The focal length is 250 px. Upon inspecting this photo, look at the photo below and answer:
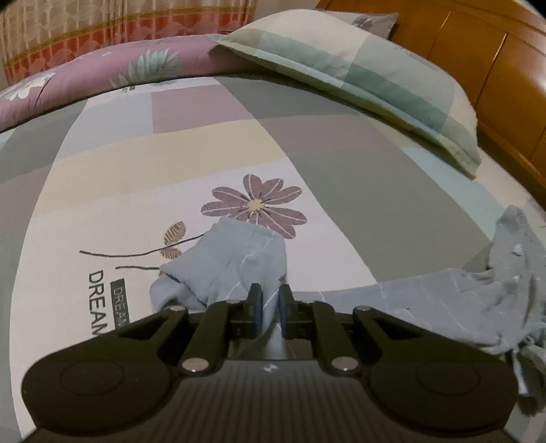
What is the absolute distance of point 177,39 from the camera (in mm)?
576

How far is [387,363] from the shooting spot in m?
0.055

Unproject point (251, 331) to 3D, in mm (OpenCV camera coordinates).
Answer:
(-8, 41, 99)

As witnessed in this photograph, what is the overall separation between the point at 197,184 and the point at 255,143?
0.117 meters

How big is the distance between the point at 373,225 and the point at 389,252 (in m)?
0.038

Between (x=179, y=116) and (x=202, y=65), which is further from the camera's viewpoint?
(x=202, y=65)

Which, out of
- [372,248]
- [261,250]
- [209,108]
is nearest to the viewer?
[261,250]

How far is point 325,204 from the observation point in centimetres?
27.6

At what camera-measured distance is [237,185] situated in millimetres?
282

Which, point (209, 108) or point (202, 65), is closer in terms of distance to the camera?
point (209, 108)

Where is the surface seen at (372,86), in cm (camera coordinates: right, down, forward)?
(21.9, -30.8, 44.9)

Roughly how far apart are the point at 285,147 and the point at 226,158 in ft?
0.291

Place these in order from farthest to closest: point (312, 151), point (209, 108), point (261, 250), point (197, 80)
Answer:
point (197, 80) > point (209, 108) > point (312, 151) > point (261, 250)

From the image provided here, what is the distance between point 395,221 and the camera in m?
0.272

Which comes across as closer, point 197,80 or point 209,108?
point 209,108

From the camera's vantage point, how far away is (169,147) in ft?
1.053

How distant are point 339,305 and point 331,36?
58.7cm

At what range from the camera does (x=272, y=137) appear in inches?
14.34

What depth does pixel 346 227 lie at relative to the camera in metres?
0.257

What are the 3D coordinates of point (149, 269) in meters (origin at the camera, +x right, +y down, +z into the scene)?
(-0.103, 0.033, 0.198)

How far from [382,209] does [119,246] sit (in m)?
0.288

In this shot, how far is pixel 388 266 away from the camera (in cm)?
22.7

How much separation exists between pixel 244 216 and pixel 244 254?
0.204ft
